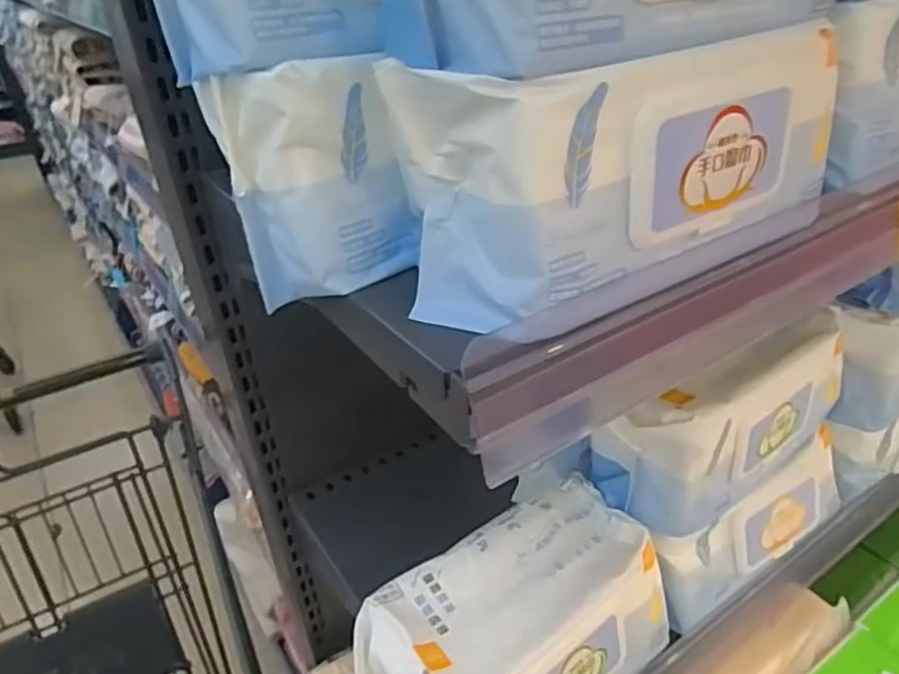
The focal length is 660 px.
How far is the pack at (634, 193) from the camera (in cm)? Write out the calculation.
Endpoints: (398, 157), (833, 115)
Real size: about 19.2 cm
Size in pixels = sqrt((833 - 398)^2 + (157 - 115)^2) = 437 px
Distance from the camera = focal length * real size / size in pixels = 660 * 19.2 / 437 = 29.0 cm
